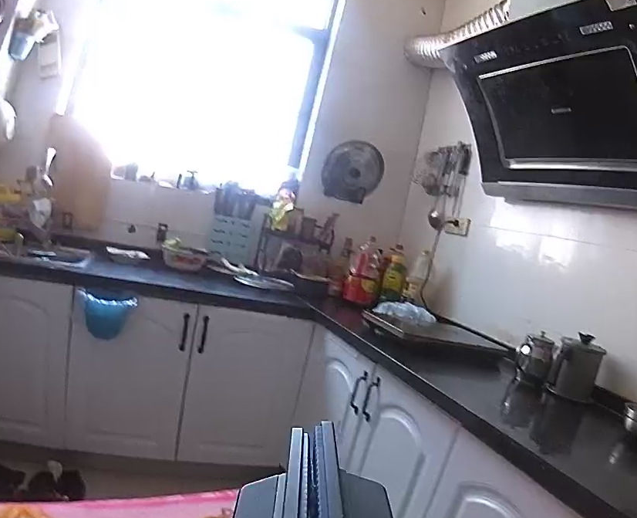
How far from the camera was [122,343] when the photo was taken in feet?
4.70

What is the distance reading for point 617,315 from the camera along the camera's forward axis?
1158 millimetres

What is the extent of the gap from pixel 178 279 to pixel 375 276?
2.622 ft

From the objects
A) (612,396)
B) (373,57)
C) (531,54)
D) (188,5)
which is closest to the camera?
(612,396)

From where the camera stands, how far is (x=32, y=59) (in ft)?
5.44

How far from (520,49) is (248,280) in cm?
126.8

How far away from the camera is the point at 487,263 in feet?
5.70

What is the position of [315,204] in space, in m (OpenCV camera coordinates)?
(-0.015, -0.254, 2.194)

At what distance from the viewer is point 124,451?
1.49 meters

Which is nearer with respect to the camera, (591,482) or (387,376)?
(591,482)

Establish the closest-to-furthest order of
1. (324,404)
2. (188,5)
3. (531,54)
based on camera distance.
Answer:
(531,54), (324,404), (188,5)

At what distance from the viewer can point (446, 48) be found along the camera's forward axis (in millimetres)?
1548

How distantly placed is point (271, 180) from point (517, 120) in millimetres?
1151

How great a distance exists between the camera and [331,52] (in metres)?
2.18

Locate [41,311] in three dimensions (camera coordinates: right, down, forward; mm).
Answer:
(-881, 140, 1327)

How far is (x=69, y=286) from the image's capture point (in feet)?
4.43

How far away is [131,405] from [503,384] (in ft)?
3.88

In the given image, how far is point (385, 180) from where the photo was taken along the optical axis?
90.22 inches

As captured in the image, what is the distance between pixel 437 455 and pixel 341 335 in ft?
1.94

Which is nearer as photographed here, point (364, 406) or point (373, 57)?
point (364, 406)

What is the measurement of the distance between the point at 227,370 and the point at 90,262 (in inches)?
24.52

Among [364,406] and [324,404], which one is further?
[324,404]

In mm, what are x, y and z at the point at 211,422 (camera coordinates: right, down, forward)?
(-378, 570, 1576)
